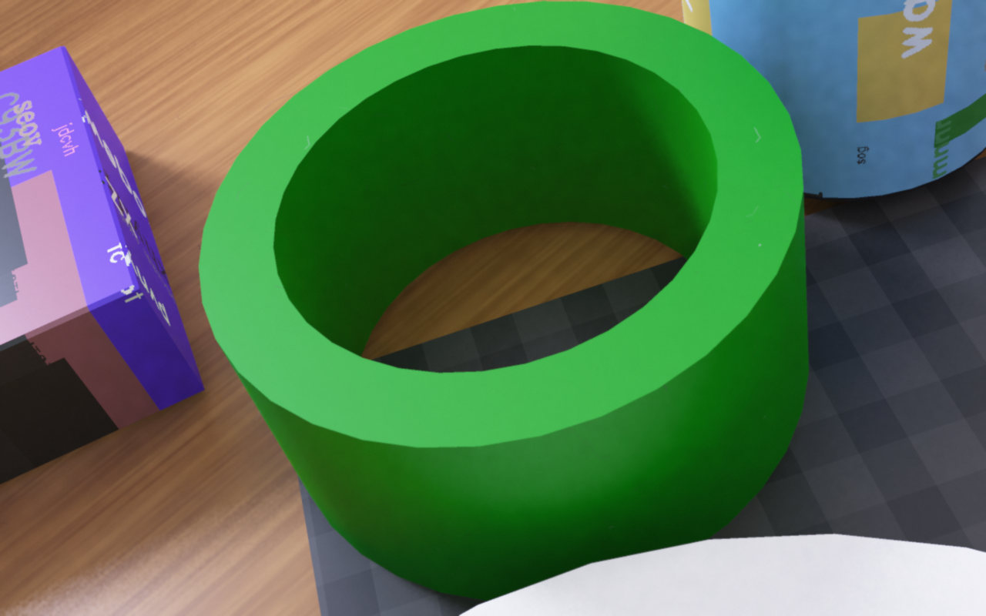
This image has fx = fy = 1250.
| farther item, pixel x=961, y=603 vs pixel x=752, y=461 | Pixel x=752, y=461. |
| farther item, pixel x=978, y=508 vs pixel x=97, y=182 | Pixel x=97, y=182. |
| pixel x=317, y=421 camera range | 18.5 centimeters. |
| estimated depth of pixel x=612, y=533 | 19.9 centimeters. |
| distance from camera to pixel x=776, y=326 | 19.3 centimeters. |
